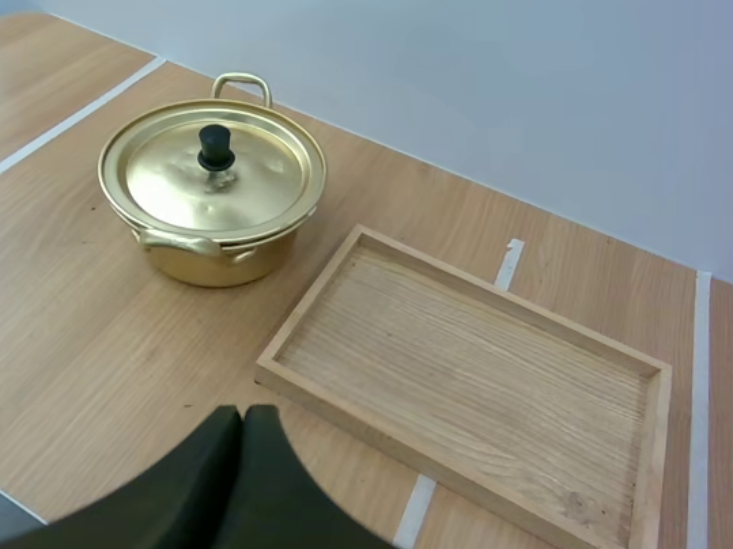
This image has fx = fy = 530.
Estimate how far the black knob at (216, 144) lies from the wooden tray at (465, 363) in the physical scene.
[A] 14.2cm [B] 24.0cm
B
Please estimate the real-world length of the wooden tray, taking its longest visible dimension.
[A] 40.4cm [B] 26.0cm [C] 16.8cm [D] 62.8cm
B
How far does the camera sit from the black knob?
[A] 37.7cm [B] 64.1cm
A
